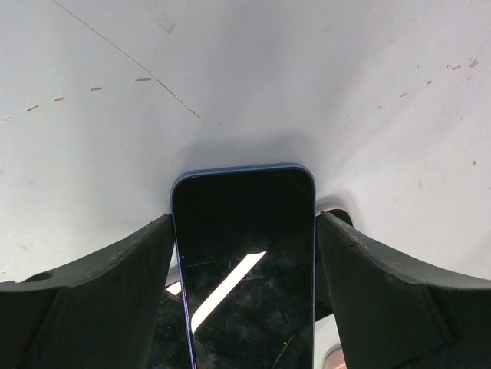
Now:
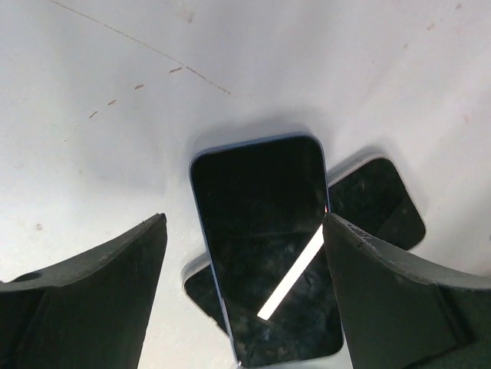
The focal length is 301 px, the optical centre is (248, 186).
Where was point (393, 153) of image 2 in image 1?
[351, 206]
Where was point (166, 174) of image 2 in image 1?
[111, 190]
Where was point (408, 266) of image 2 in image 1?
on the gripper
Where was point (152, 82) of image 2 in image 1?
[113, 87]
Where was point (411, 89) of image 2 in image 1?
[377, 149]
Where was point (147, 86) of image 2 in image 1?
[107, 90]
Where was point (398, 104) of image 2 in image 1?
[363, 161]
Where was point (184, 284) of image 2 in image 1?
hidden
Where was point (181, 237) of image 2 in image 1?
hidden
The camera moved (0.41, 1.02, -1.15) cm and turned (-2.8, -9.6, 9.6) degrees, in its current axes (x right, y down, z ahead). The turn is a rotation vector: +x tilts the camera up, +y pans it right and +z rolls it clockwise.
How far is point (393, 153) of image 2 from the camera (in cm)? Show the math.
Match in image 1: (351, 206)
Lens distortion: small
Corrected for the turn = (351, 206) rotated by (2.8, 9.6, -9.6) degrees = (412, 169)
Shift in x = 412 − 393 = 19 px
Pixels from centre = 412 − 248 = 164 px
Depth = (focal length × move right − pixels from centre × move ahead) / shift = (301 × 0.41 − 164 × (-1.15)) / 19 = (123.41 − (-188.6)) / 19 = 312.01 / 19 = 16.4 cm
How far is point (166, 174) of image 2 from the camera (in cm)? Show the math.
Match in image 1: (111, 190)
Lens distortion: small
Corrected for the turn = (111, 190) rotated by (2.8, 9.6, -9.6) degrees = (169, 193)
Shift in y = 193 − 174 = 19 px
Pixels from centre = 193 − 186 = 7 px
Depth = (focal length × move down − pixels from centre × move ahead) / shift = (301 × 1.02 − 7 × (-1.15)) / 19 = (307.02 − (-8.05)) / 19 = 315.07 / 19 = 16.6 cm
